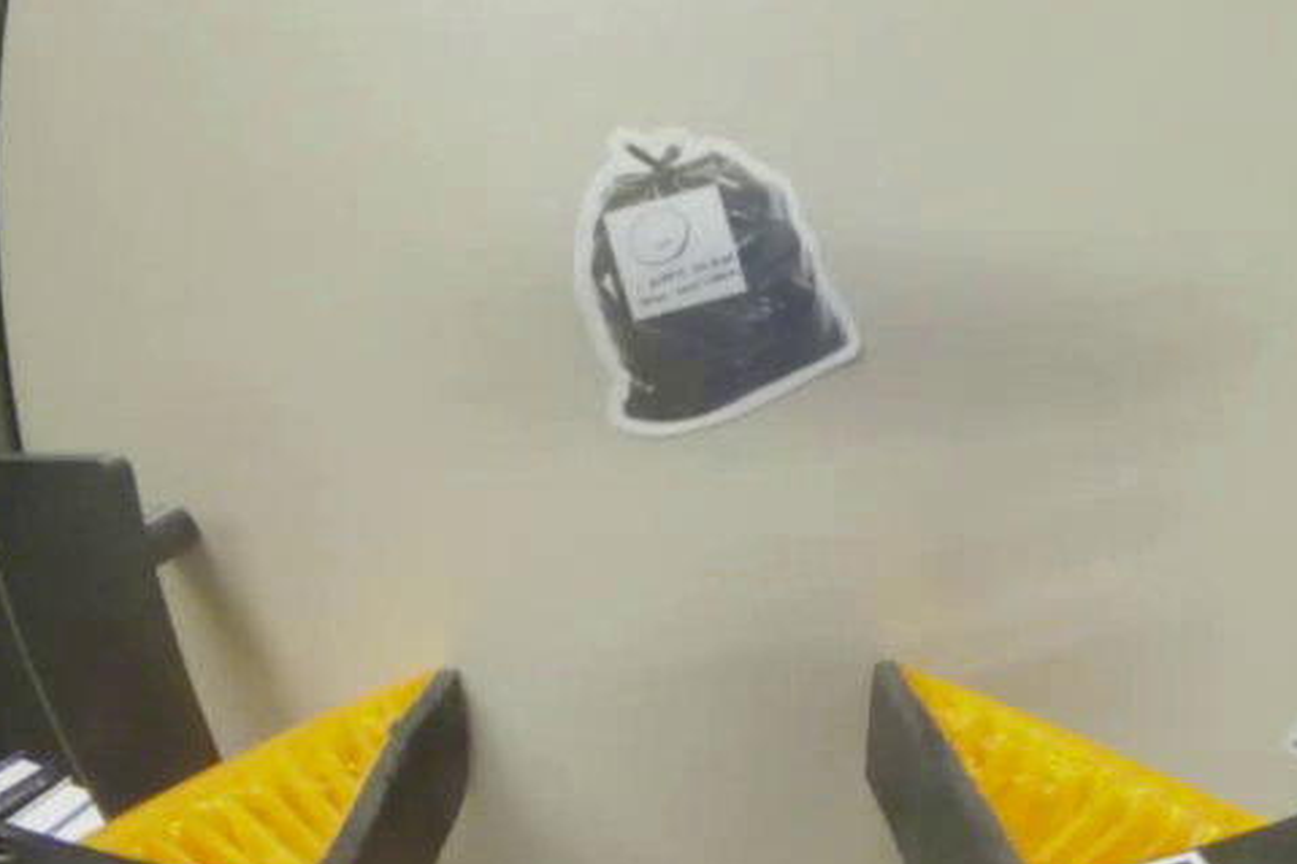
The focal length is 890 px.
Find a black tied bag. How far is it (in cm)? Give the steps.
Pixel: (702, 353)
Edges: (599, 311), (796, 222)
Span in pixels = √((796 - 599)² + (311 - 222)²) = 216 px
Real span ≈ 3.5 cm
Depth = focal length · real span / span in pixels = 890 · 3.5 / 216 = 14.4 cm
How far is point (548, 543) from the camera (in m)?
0.14
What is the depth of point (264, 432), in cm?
14.1
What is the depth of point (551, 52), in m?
0.14
